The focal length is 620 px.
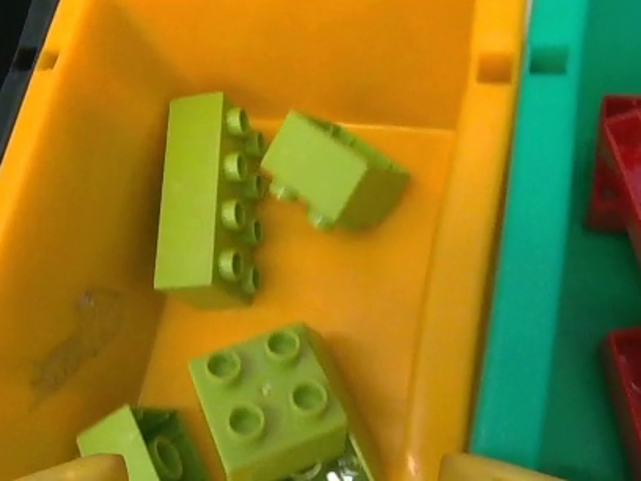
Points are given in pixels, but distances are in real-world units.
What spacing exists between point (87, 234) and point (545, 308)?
12.3 cm

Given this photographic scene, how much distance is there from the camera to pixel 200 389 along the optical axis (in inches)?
5.97

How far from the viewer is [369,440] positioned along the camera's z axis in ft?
0.569

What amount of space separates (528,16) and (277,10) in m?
0.064

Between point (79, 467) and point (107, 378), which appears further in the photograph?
point (107, 378)

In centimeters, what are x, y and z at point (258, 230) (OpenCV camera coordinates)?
(-2.1, -0.3, 20.5)

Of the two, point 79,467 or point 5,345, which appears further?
point 5,345

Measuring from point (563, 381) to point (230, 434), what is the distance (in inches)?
3.59

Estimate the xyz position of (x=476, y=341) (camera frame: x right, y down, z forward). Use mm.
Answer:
(27, 18, 110)

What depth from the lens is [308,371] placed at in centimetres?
15.5

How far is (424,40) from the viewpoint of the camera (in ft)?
0.515

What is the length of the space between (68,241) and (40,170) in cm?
2.2

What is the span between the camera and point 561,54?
0.119 m

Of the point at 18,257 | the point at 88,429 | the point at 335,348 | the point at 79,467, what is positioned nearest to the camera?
the point at 79,467

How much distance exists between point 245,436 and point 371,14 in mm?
105

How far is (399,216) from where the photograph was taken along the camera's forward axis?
7.83 inches

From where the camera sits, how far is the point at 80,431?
178 mm

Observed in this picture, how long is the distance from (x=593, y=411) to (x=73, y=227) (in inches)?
5.81

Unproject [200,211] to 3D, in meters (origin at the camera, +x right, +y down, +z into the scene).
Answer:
(-0.036, -0.009, 0.184)

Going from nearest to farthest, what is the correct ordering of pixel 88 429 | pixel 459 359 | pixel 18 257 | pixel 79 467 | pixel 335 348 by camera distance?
pixel 79 467, pixel 459 359, pixel 18 257, pixel 88 429, pixel 335 348

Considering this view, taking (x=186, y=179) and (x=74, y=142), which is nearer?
(x=74, y=142)

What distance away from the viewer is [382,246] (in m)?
0.198

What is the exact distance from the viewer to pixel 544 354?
0.338ft
